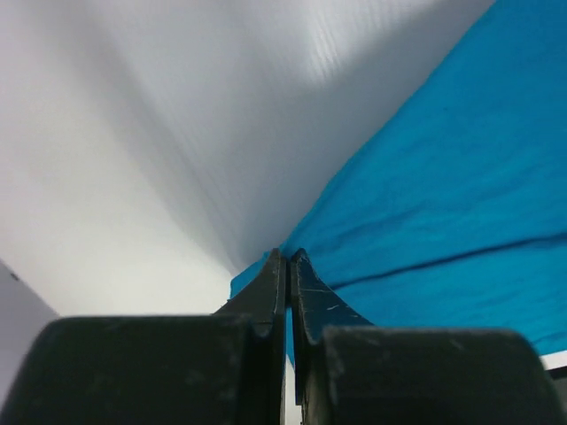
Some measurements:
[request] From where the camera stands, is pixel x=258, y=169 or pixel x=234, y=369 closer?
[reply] Pixel x=234, y=369.
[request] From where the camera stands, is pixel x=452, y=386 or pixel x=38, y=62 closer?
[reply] Pixel x=452, y=386.
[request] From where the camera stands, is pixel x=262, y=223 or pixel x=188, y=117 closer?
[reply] Pixel x=188, y=117.
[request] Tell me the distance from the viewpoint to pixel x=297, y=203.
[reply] About 8.8 inches.
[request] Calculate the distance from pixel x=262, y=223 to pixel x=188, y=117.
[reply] About 3.2 inches.
